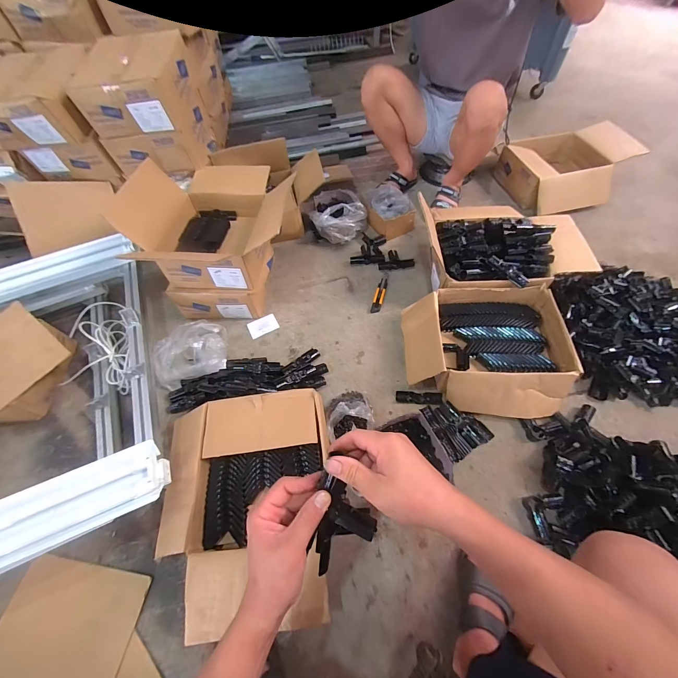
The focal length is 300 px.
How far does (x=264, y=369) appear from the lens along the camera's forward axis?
34.05 inches

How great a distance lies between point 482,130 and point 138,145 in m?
1.150

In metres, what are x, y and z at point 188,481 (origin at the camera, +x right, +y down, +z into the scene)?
(-0.328, 0.310, 0.659)

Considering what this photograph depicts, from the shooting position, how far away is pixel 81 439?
91.6 cm

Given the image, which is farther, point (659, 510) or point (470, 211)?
point (470, 211)

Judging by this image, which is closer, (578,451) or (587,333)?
(578,451)

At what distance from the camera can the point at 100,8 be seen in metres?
1.126

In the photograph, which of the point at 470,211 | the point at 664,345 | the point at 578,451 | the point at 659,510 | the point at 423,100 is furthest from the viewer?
the point at 423,100

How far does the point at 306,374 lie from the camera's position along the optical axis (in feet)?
2.870

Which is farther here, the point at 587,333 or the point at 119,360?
the point at 119,360

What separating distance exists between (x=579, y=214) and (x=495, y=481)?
3.935 ft

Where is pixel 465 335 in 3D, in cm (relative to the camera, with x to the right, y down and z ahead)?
(36.3, -1.0, 87.2)

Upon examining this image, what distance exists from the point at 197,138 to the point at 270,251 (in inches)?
19.64

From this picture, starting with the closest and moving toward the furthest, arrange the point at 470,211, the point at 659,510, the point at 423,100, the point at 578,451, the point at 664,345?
the point at 659,510 < the point at 578,451 < the point at 664,345 < the point at 470,211 < the point at 423,100

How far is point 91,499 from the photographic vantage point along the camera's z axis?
24.96 inches

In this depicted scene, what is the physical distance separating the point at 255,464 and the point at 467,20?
154.0 cm

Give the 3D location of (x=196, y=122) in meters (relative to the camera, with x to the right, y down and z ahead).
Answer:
(-0.517, -0.786, 1.101)

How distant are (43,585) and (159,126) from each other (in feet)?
4.243

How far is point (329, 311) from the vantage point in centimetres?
103.8

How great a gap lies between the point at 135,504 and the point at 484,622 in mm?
709

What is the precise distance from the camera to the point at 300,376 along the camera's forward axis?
0.863 meters

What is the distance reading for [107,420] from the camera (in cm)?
84.6

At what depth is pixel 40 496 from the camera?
0.640 meters
